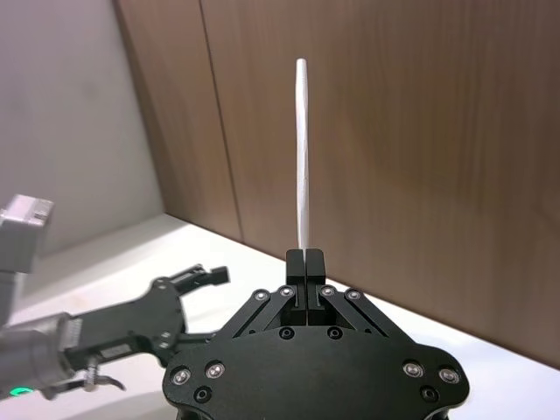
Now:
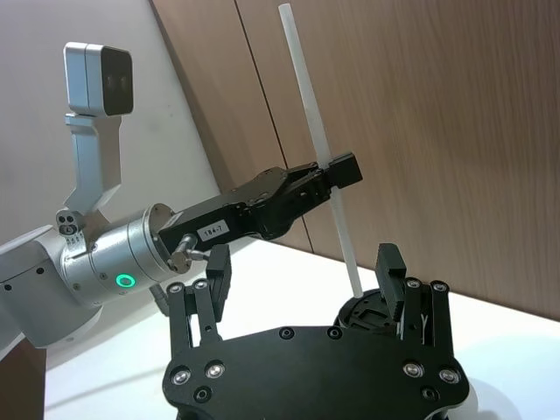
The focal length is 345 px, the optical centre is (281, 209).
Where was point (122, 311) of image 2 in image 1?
[31, 284]
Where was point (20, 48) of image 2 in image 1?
out of view
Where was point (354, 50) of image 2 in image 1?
[309, 58]
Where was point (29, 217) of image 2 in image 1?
out of view
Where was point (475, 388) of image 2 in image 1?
hidden
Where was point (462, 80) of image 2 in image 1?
[399, 107]
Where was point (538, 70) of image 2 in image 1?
[459, 113]
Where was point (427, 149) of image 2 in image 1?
[361, 163]
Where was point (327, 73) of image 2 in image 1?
[281, 74]
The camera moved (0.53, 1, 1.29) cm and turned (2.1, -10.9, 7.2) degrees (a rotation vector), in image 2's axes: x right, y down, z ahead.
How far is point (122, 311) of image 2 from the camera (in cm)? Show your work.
Same point in image 1: (31, 284)
Lens distortion: small
Corrected for the turn = (31, 284) rotated by (-2.1, 10.9, -7.2) degrees = (129, 313)
Disparity in x = 129 − 122 = 7 px, too small to triangulate
Depth by eye ≈ 77.2 cm
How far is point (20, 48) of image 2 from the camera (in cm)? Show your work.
Same point in image 1: out of view, so can't triangulate
Depth by eye ≈ 71.4 cm
